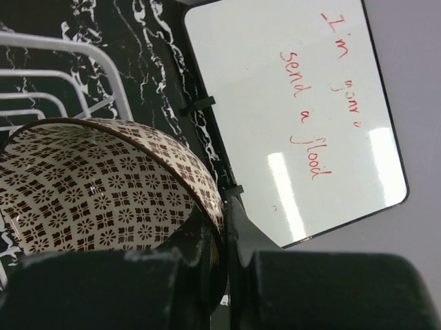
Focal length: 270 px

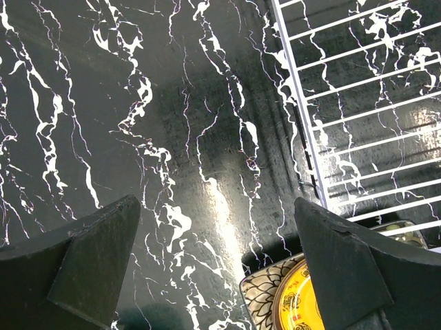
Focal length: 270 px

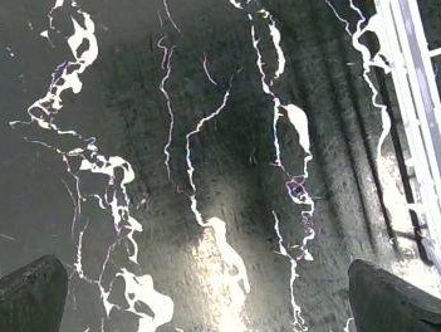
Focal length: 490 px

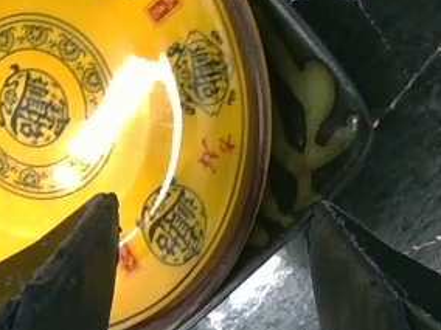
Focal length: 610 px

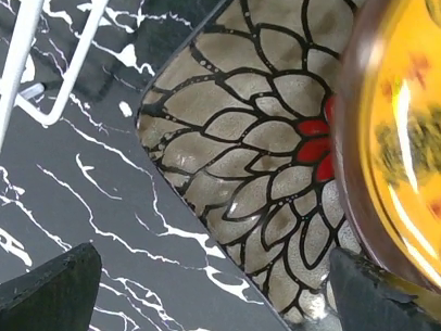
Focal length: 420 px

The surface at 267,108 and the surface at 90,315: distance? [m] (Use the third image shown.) 0.155
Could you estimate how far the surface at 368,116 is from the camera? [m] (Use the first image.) 0.453
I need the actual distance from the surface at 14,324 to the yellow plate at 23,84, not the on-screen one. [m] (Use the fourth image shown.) 0.110
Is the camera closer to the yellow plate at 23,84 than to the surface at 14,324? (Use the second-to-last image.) no
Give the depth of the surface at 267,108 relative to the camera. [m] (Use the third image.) 0.264
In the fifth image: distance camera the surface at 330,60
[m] 0.128
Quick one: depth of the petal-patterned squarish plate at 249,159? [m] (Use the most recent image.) 0.146
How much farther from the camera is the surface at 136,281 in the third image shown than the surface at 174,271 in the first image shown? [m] 0.234
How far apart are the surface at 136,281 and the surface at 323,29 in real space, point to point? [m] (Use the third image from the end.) 0.170
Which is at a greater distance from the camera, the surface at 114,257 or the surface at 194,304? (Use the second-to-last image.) surface at 194,304
